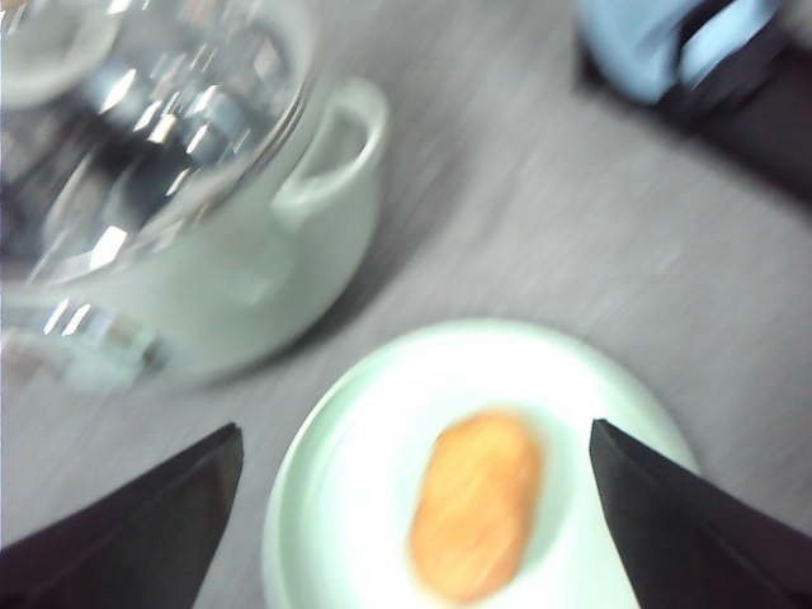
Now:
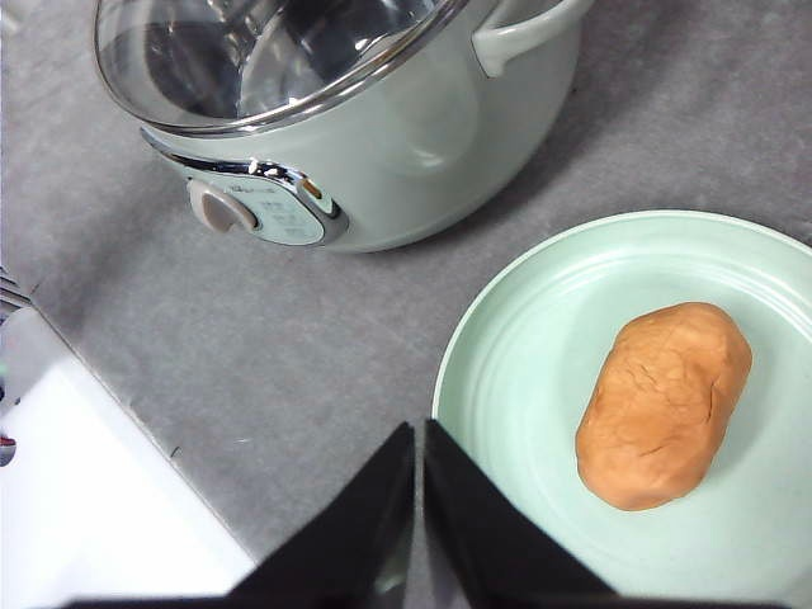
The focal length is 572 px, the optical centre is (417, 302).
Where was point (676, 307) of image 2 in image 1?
[478, 414]
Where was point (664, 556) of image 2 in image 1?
out of view
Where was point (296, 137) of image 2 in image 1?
[105, 288]
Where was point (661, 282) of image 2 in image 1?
[470, 387]
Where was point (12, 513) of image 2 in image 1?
out of view
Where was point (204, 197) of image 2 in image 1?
[6, 351]
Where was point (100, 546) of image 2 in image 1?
out of view
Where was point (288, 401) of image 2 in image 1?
hidden
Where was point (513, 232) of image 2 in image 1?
[339, 353]
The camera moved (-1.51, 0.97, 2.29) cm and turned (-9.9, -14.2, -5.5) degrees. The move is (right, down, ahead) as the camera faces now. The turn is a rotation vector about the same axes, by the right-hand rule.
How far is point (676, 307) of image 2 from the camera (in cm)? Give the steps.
Same point in image 1: (478, 414)
Lens distortion: small
With the camera's turn undone = (478, 414) rotated by (9.9, 14.2, 5.5) degrees = (619, 329)
Disparity in x = 619 - 676 = -57 px
Pixels from centre = 619 - 417 = 202 px
Depth = (focal length * move right - pixels from centre * move ahead) / disparity = (572 * (-1.51) - 202 * 2.29) / (-57) = (-863.72 - 462.58) / (-57) = -1326.3 / (-57) = 23.3 cm
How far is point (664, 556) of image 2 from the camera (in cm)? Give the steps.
Same point in image 1: out of view, so can't triangulate
Depth ≈ 24.5 cm
